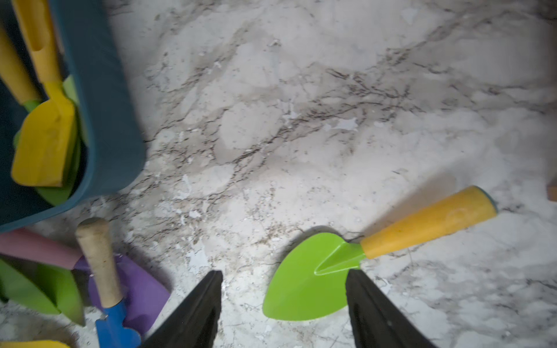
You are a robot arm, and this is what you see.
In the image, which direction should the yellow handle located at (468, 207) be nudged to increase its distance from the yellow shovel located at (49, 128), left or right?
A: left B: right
B
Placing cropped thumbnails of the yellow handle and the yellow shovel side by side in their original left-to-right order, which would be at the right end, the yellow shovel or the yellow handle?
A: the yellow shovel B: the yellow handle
B
